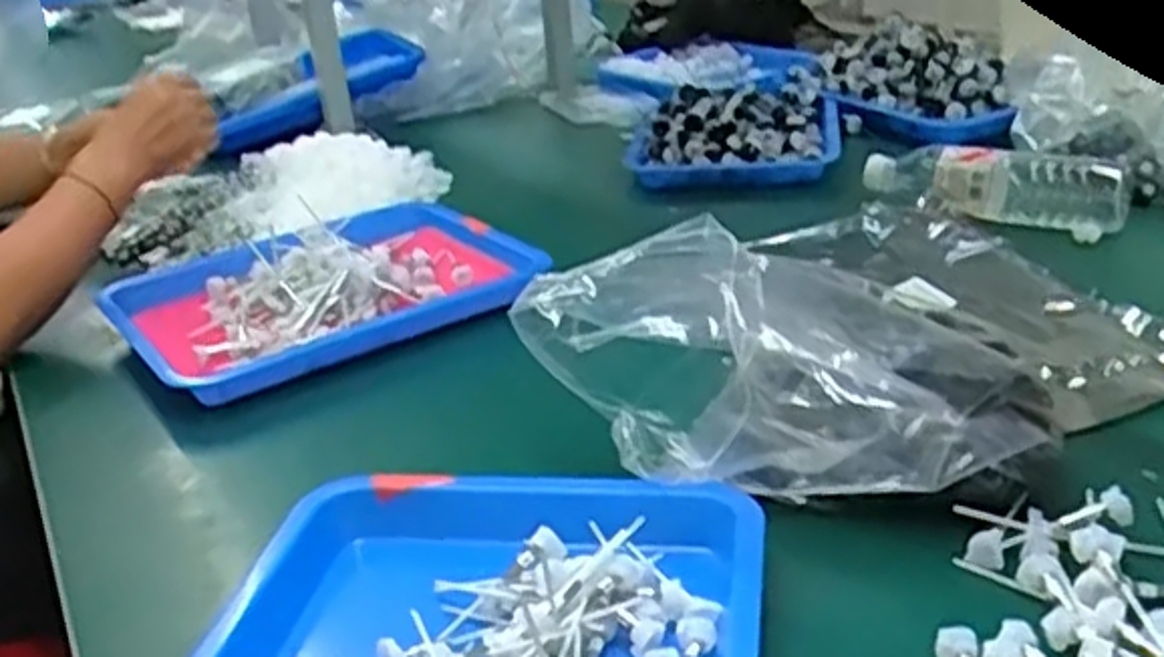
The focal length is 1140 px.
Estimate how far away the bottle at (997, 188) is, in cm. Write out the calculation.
Edges: (868, 156), (1129, 208)
Actual size ~ 24.0 cm
Size in the image = sqrt((1129 - 868)**2 + (208 - 156)**2) = 266 px
Depth = focal length * actual size / size in the image = 1140 * 24.0 / 266 = 102.9 cm
